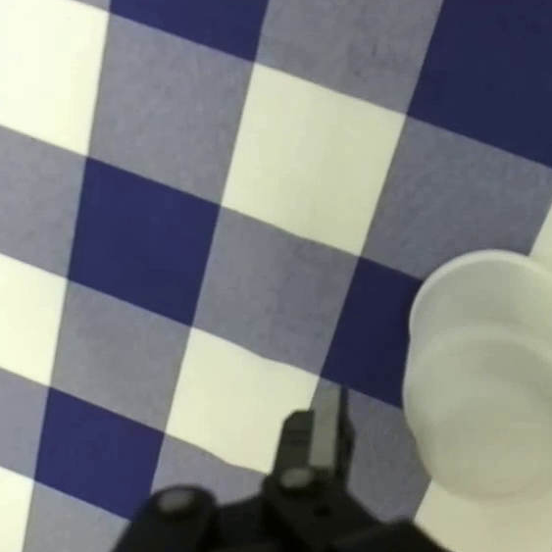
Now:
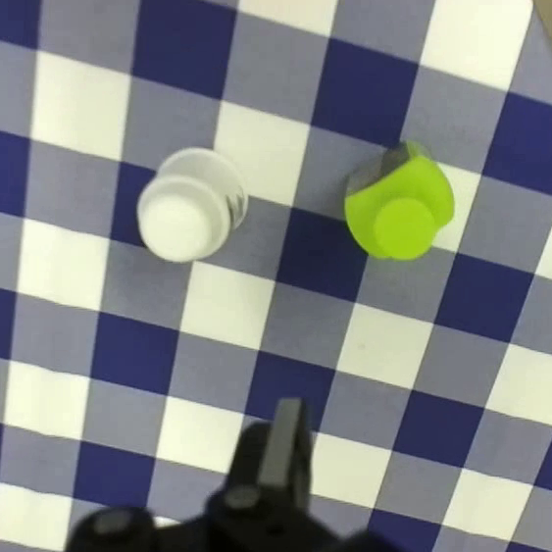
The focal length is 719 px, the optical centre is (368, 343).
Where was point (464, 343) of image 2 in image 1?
out of view
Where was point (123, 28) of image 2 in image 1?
[410, 32]
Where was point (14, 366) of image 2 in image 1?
hidden
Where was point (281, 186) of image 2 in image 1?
out of view
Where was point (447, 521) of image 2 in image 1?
out of view
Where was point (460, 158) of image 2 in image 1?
out of view
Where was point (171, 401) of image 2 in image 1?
out of view
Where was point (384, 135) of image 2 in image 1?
out of view
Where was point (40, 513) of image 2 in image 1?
out of view
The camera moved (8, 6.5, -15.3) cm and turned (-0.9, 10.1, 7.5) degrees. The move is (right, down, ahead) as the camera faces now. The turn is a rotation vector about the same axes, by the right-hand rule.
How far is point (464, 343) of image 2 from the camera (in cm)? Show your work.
Match in image 1: out of view, so can't triangulate
Estimated depth ≈ 38.8 cm
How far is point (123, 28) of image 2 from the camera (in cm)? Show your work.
Match in image 1: (410, 32)
Lens distortion: small
Without the rotation = (410, 32) rotated by (0.9, -10.1, -7.5) degrees = (240, 21)
Parallax in x = 240 − 123 = 117 px
Pixels from centre = 240 − 368 = -128 px
Depth = (focal length × move right − pixels from centre × move ahead) / parallax = (719 × 8 − (-128) × (-15.3)) / 117 = (5752 − 1958.4) / 117 = 3793.6 / 117 = 32.4 cm
